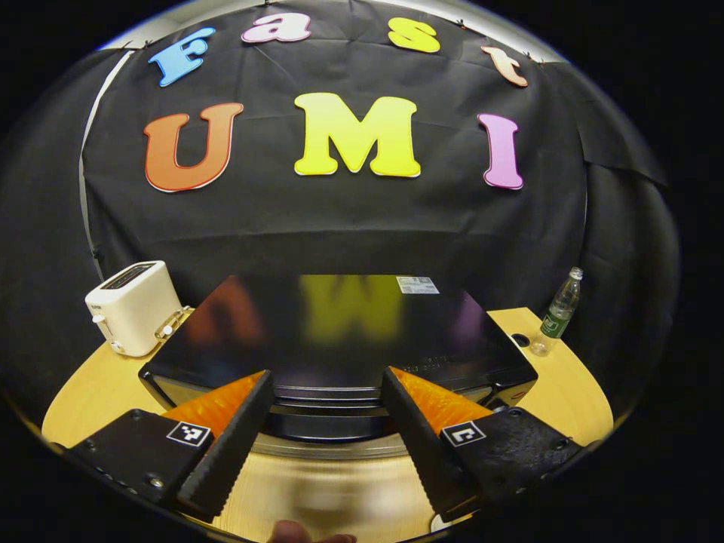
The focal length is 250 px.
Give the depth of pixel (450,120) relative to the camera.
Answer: 50.8 cm
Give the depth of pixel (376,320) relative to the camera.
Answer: 19.8 cm
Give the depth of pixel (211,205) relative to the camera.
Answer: 48.3 cm
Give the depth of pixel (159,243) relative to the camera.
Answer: 47.0 cm
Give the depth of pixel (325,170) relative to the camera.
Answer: 51.8 cm
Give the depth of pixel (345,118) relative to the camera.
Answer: 49.0 cm
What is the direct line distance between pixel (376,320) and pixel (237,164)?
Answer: 53.5 cm
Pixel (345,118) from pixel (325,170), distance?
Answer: 17.7 cm
